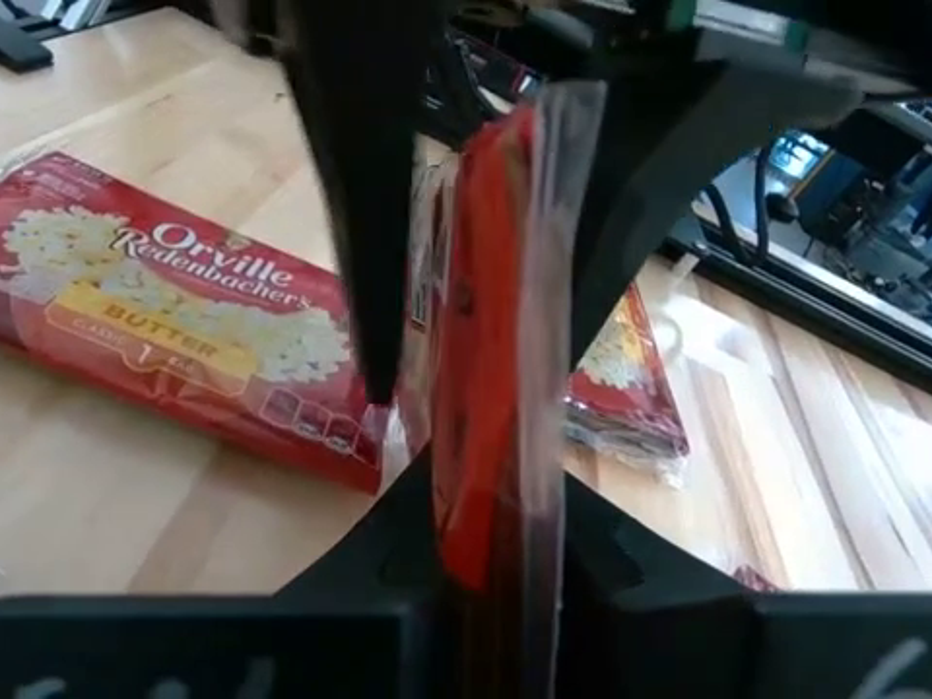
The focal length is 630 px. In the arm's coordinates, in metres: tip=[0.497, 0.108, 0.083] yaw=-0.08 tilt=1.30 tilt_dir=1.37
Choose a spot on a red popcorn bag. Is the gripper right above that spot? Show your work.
Red popcorn bag: at (49, 259)
Going straight down, the gripper lands at: (323, 680)
Gap right in the picture ≈ -0.112 m
Gap up in the picture ≈ 0.099 m
Picture right, in the arm's axes = (cos(yaw), sin(yaw)) = (cos(-0.08), sin(-0.08)) = (0.997, -0.080)
Picture up, in the arm's axes = (-sin(yaw), cos(yaw)) = (0.080, 0.997)
Move = gap right · picture right + gap up · picture up = -0.112 · (0.997, -0.080) + 0.099 · (0.080, 0.997) = (-0.104, 0.108) m
New position = tip + move = (0.497, 0.108) + (-0.104, 0.108) = (0.393, 0.216) m
Distance to move = √((-0.104)² + 0.108²) = 0.150 m
Lined up (within 0.02 m)? 0.150 ≥ 0.02, so no
